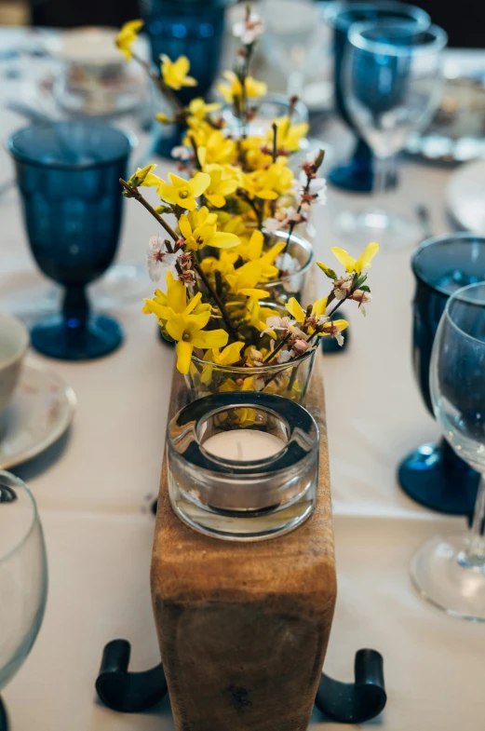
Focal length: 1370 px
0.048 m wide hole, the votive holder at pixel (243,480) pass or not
No

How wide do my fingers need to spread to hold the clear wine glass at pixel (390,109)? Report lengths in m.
0.070 m

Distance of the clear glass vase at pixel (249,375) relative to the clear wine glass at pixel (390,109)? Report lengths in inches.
19.9 in

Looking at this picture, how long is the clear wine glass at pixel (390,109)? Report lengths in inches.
7.0 in

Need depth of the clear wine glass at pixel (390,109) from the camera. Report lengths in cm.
110.8 cm

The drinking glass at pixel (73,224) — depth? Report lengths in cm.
92.2 cm

